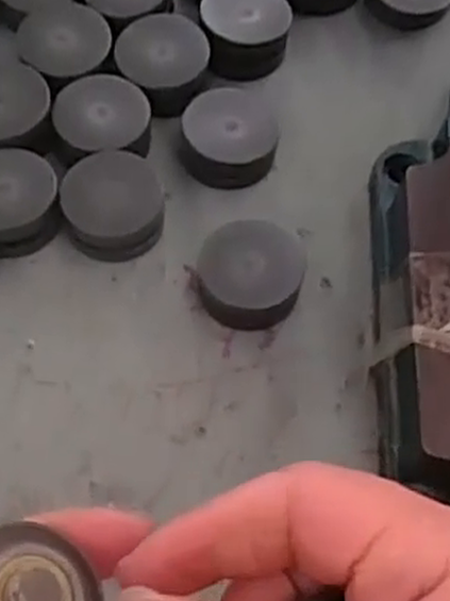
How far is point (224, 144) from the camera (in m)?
0.281
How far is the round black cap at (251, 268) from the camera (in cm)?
26.8
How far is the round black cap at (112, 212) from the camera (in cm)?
27.6
